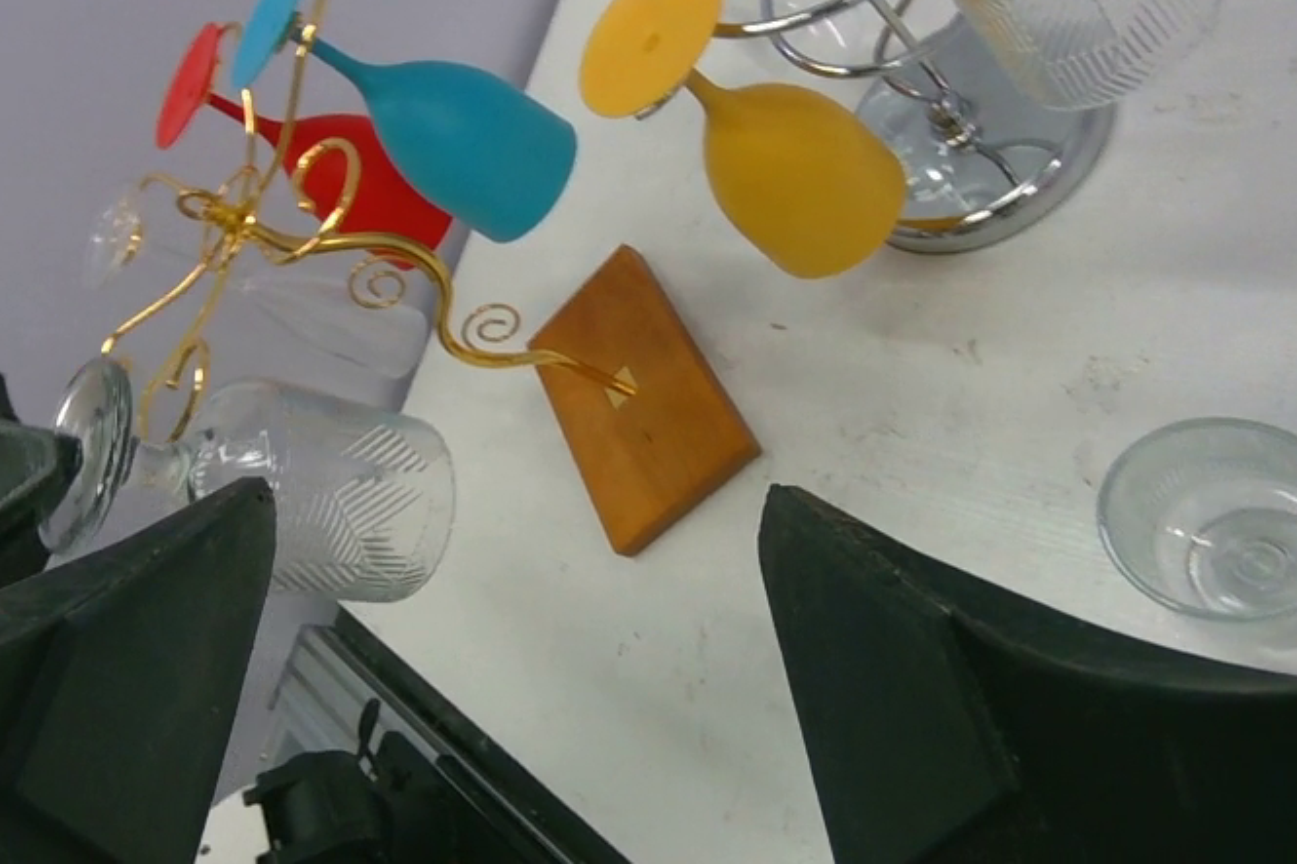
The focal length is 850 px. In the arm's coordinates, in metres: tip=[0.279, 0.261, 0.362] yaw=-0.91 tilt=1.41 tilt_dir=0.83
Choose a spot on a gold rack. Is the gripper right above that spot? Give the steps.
Gold rack: pixel (238, 221)
Where the gripper would land: (1098, 685)
Error right in the image ≈ -0.241 m
Error up in the image ≈ 0.215 m
Image right, in the arm's axes = (cos(yaw), sin(yaw)) = (cos(-0.91), sin(-0.91)) = (0.614, -0.790)
Image up, in the arm's axes = (-sin(yaw), cos(yaw)) = (0.790, 0.614)
Move = error right * image right + error up * image up = -0.241 * (0.614, -0.790) + 0.215 * (0.790, 0.614) = (0.022, 0.322) m
Target = tip + move = (0.279, 0.261) + (0.022, 0.322) = (0.301, 0.583) m
Distance to move = sqrt(0.022^2 + 0.322^2) = 0.323 m
Lined up (within 0.02 m)? 0.323 >= 0.02, so no
